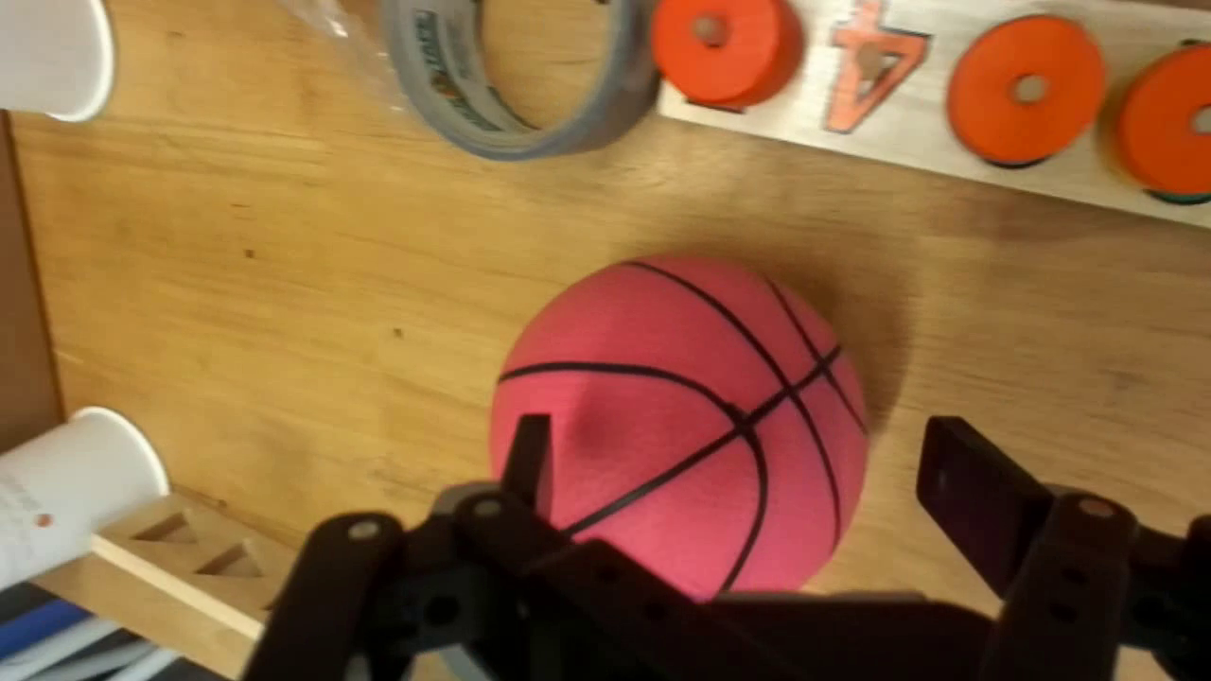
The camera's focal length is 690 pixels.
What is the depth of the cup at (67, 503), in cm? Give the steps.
Physical span ~ 6.9 cm
Edges: (32, 440), (88, 540)
Span in the image = sqrt((88 - 32)**2 + (540 - 440)**2) = 115 px
Distance = focal length * physical span / span in the image = 690 * 6.9 / 115 = 41.4 cm
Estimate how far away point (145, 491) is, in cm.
42.9
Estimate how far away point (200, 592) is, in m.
0.373
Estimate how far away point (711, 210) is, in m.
0.260
